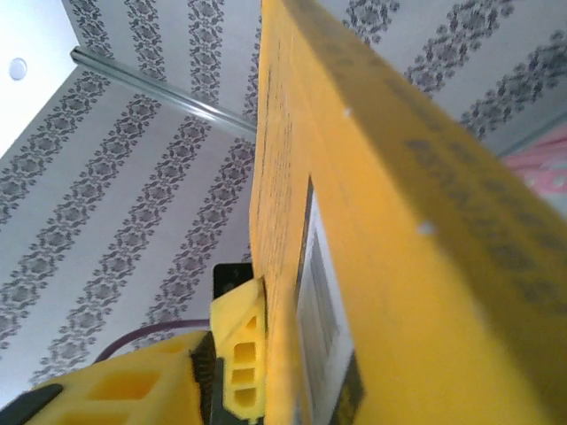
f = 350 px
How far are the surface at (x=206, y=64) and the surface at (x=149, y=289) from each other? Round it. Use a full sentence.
Measured point to point, the surface at (x=206, y=64) and the surface at (x=149, y=289) are 50 centimeters apart.

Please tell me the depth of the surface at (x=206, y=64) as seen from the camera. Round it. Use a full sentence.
The depth of the surface at (x=206, y=64) is 75 centimeters.

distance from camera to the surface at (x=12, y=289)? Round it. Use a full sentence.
In camera coordinates, the surface at (x=12, y=289) has a depth of 67 centimeters.

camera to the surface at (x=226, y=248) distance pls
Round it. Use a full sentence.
The z-distance from the camera to the surface at (x=226, y=248) is 79 centimeters.

